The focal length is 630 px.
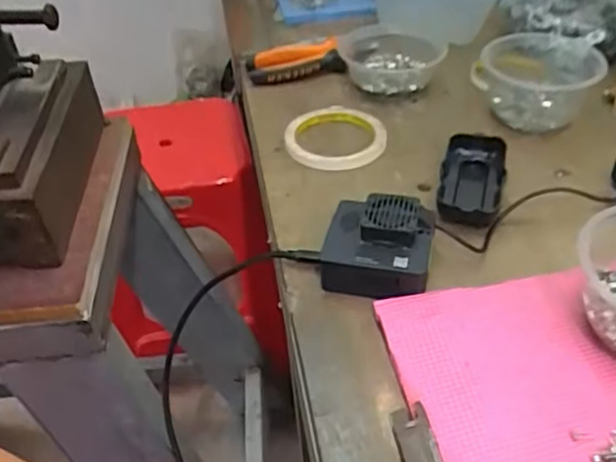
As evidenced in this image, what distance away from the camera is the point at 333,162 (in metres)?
0.56

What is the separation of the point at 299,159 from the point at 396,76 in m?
0.15

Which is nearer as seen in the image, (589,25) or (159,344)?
(589,25)

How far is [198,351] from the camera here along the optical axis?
1.06 metres

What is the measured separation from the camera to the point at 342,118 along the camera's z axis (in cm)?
61.9

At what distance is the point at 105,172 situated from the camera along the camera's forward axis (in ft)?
2.12

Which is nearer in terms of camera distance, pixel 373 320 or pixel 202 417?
pixel 373 320

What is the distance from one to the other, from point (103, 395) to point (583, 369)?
43.0 centimetres

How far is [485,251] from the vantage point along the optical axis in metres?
0.48

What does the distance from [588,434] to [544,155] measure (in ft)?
0.97

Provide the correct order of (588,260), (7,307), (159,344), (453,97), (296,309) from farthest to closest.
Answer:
1. (159,344)
2. (453,97)
3. (7,307)
4. (296,309)
5. (588,260)

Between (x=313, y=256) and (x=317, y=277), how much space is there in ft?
0.06

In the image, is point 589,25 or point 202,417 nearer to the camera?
point 589,25

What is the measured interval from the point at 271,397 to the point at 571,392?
910mm

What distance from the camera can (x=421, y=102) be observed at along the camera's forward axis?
637 mm

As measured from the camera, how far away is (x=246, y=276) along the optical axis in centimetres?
108.7

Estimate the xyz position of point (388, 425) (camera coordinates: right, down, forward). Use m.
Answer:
(0.049, 0.117, 0.375)

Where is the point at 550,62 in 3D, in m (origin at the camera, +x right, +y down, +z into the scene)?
(0.266, -0.184, 0.677)

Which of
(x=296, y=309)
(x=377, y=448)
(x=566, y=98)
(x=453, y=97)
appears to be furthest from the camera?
(x=453, y=97)

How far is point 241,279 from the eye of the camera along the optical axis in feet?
3.61

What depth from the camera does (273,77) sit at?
681mm

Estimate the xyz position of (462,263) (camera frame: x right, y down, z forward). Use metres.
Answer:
(0.119, 0.025, 0.479)

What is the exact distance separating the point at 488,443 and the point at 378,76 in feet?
1.33
